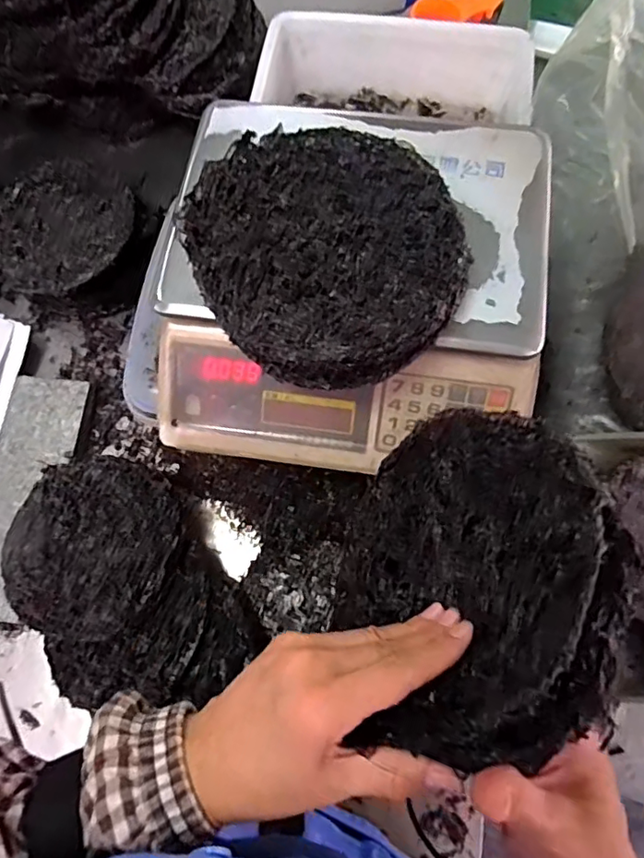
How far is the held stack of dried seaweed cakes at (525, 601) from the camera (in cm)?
31.5
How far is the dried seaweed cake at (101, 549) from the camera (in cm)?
63.2
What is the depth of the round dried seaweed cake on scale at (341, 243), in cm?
43.8
